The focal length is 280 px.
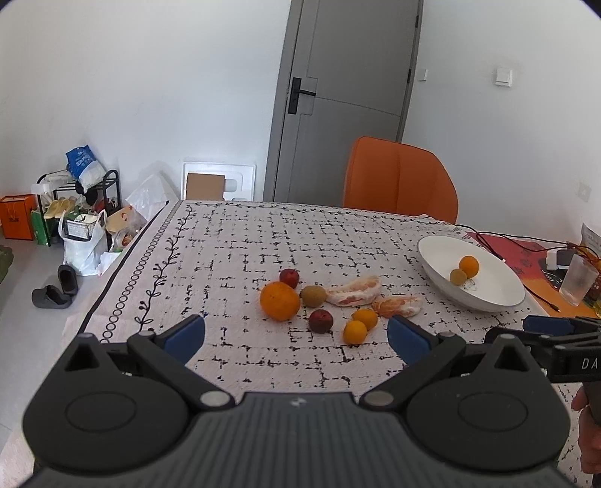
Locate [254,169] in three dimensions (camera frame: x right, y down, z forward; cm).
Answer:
(-27.2, -50.8, 169.2)

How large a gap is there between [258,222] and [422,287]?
29.4 centimetres

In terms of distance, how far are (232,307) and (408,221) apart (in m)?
0.47

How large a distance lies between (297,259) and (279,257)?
2.5 cm

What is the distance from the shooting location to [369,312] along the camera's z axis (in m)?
0.29

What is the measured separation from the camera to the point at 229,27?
1233 mm

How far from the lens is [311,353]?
25.4 centimetres

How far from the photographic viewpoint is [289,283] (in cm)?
32.2

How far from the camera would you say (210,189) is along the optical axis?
1.66 meters

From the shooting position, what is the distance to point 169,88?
135.9 centimetres

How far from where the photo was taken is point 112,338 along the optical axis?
215 mm

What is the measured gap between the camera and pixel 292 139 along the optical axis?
1.65 metres

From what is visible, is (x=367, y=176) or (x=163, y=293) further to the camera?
(x=367, y=176)

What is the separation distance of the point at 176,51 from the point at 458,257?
1774 millimetres

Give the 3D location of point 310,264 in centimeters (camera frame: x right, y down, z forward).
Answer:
(1.7, 1.9, 38.3)

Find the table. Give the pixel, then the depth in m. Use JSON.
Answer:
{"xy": [225, 244], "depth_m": 0.405}

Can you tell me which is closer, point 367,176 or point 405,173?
point 367,176

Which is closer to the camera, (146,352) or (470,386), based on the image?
(470,386)
